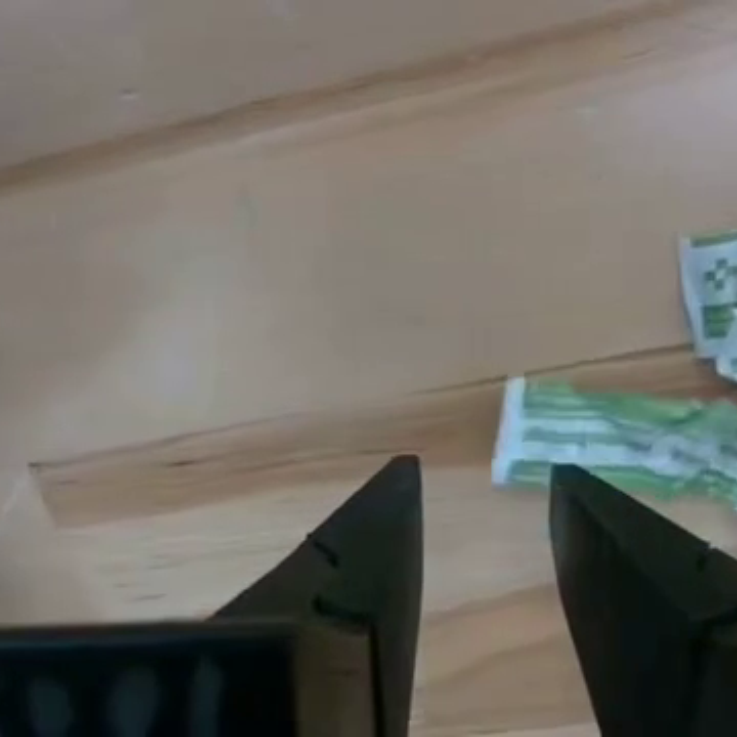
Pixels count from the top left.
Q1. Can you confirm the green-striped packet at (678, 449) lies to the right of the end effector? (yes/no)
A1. Yes

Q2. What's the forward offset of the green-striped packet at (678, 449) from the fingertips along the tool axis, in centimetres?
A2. 1.5 centimetres

